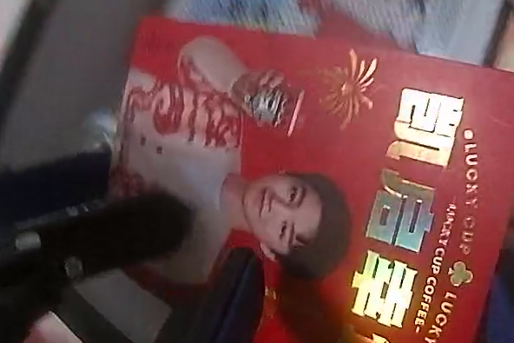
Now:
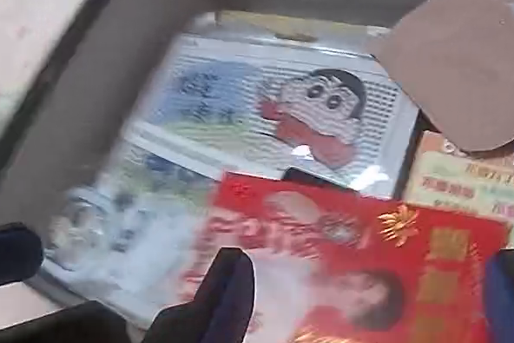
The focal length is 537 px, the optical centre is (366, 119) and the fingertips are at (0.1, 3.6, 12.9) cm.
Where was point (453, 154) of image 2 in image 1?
out of view
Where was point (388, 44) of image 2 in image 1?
out of view
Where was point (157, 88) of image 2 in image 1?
out of view
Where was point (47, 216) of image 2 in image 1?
[74, 144]
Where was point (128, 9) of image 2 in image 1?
out of view
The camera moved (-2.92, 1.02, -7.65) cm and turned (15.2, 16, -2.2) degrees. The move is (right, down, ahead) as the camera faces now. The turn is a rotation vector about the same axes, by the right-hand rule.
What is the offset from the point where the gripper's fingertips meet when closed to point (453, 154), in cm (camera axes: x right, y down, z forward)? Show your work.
Same point in image 1: out of view, so can't triangulate
Depth ≈ 24.8 cm
Right of the camera = (x − centre x) × depth ÷ focal length = (453 − 366) × 24.8 ÷ 537 = 4.0 cm
Down from the camera = (y − centre y) × depth ÷ focal length = (154 − 119) × 24.8 ÷ 537 = 1.6 cm
Offset = (right, down, depth) − fingertips = (4.0, 1.6, 24.8) − (0.1, 3.6, 12.9) = (3.9, -2.0, 11.9) cm
Between the fingers? no
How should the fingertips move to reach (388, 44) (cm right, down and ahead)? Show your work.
Same point in image 1: out of view, so can't triangulate
Depth ≈ 28.6 cm
Right of the camera = (x − centre x) × depth ÷ focal length = (388 − 366) × 28.6 ÷ 537 = 1.2 cm
Down from the camera = (y − centre y) × depth ÷ focal length = (44 − 119) × 28.6 ÷ 537 = -4.0 cm
Offset = (right, down, depth) − fingertips = (1.2, -4.0, 28.6) − (0.1, 3.6, 12.9) = (1.1, -7.6, 15.7) cm
Between the fingers? no
